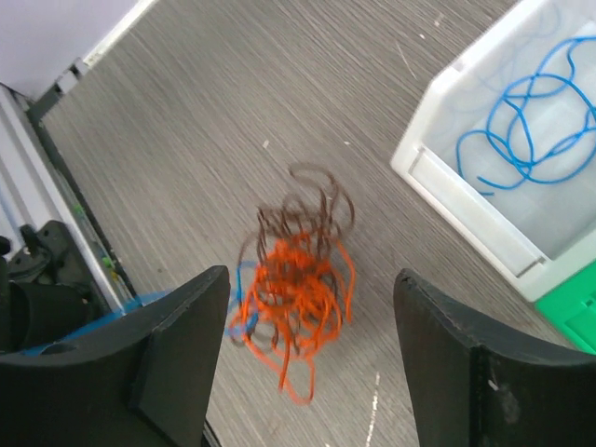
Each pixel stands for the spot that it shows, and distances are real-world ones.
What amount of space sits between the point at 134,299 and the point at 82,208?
0.12 metres

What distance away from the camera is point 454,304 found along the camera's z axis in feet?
0.34

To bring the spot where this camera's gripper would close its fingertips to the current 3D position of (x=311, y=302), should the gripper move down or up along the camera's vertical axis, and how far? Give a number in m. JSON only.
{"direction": "down", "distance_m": 0.034}

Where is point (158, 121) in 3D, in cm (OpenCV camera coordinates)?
(-13.1, -9.6, 38.6)

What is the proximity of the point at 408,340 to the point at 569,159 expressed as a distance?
0.20 m

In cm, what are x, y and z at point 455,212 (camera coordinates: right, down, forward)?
(9.5, -0.6, 23.8)

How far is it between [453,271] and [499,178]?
0.229 feet

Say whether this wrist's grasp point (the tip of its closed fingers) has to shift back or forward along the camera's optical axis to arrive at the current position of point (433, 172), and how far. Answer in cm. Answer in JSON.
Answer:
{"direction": "forward", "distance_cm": 9.2}

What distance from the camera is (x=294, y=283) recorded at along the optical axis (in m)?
0.27

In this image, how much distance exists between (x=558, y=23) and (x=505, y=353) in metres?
0.26

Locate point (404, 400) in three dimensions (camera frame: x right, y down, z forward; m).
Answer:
(0.070, 0.116, 0.258)

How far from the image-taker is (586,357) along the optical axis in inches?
2.58

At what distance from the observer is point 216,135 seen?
359 millimetres

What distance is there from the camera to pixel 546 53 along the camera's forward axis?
26.4 cm

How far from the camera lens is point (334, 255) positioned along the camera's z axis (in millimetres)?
296

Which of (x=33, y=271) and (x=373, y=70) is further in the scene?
(x=33, y=271)

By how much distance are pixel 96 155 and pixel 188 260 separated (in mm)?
160

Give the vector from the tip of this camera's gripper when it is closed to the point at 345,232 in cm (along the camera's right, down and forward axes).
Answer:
(3.2, -1.3, 14.8)

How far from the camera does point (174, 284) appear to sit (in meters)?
0.34

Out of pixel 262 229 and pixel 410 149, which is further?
pixel 262 229

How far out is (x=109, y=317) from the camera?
0.35m

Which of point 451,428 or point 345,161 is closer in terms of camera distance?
point 451,428

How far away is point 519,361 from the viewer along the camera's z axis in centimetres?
5.9

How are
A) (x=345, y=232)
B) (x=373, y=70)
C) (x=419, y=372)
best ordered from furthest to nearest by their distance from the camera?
(x=373, y=70) → (x=345, y=232) → (x=419, y=372)

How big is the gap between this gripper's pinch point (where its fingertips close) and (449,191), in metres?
0.13

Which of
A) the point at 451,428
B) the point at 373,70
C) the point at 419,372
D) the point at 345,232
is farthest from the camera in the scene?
the point at 373,70

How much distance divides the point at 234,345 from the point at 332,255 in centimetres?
10.3
